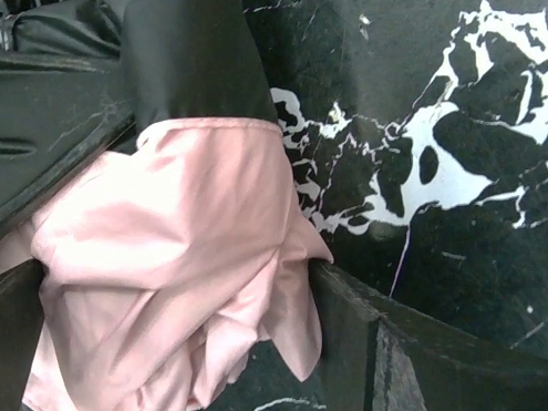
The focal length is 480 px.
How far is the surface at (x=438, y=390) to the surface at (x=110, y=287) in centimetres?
7.4cm

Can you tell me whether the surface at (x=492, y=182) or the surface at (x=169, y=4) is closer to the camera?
the surface at (x=169, y=4)

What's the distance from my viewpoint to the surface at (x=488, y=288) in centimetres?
13.6cm

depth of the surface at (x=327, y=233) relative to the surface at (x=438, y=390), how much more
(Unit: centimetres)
8.0cm

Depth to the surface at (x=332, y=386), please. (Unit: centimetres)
12.6cm

